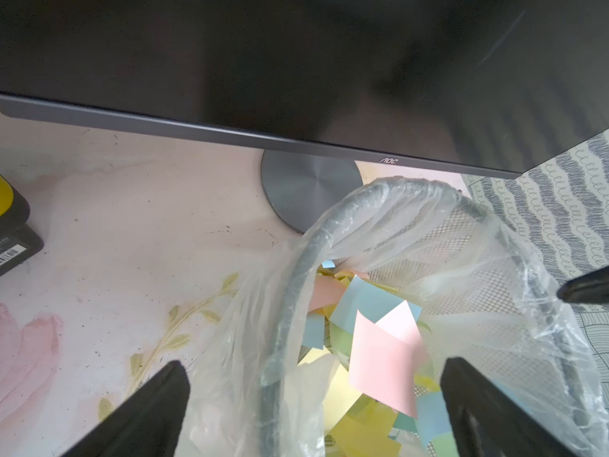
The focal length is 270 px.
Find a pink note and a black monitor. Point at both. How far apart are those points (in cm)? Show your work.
Pink note: at (381, 370), depth ≈ 21.1 cm
Black monitor: at (462, 78), depth ≈ 21.9 cm
Difference in the image plane ≈ 22.7 cm
Depth difference = 21.9 − 21.1 = 0.8 cm
Straight-line distance = √(difference in the image plane² + depth difference²) = √(22.7² + 0.8²) = 22.7 cm
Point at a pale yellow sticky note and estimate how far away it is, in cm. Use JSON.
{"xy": [340, 397], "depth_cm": 21.3}
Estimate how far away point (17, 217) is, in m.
0.201
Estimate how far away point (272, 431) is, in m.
0.100
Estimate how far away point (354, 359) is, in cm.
21.4
